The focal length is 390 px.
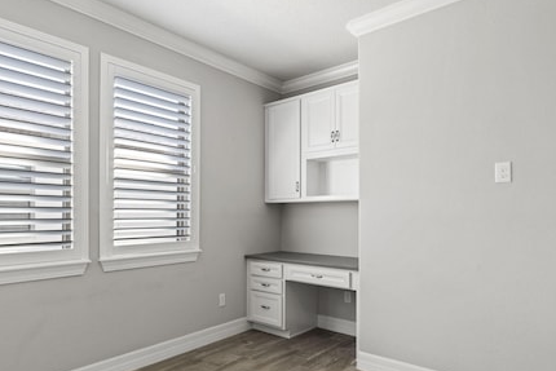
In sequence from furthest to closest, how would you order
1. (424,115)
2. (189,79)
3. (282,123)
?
(282,123)
(189,79)
(424,115)

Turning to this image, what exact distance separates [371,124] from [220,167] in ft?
4.75

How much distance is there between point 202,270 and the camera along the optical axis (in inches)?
139

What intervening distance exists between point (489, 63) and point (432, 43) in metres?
0.41

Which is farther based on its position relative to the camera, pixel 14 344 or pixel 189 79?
pixel 189 79

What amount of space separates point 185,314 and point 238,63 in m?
2.46

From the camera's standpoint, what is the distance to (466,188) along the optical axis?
8.84 ft

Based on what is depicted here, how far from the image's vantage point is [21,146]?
2344 millimetres

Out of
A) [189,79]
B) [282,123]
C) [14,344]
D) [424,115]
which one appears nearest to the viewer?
[14,344]

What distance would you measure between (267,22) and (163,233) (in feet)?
6.16

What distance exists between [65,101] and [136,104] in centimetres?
58

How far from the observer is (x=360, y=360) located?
3.05 meters

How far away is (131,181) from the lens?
9.77 feet

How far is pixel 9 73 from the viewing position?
7.67ft

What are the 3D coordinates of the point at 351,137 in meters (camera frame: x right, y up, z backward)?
(0.65, 0.42, -3.68)

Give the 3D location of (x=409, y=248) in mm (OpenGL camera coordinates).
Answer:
(941, -468, -2902)

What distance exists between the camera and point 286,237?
4492mm

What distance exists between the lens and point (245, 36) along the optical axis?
343 cm

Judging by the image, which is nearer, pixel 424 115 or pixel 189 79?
pixel 424 115

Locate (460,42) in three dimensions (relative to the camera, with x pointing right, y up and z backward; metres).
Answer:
(1.20, 0.94, -2.79)

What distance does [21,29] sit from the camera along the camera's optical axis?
94.6 inches

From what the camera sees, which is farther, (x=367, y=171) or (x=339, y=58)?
(x=339, y=58)

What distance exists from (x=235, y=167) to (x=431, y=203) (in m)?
1.89
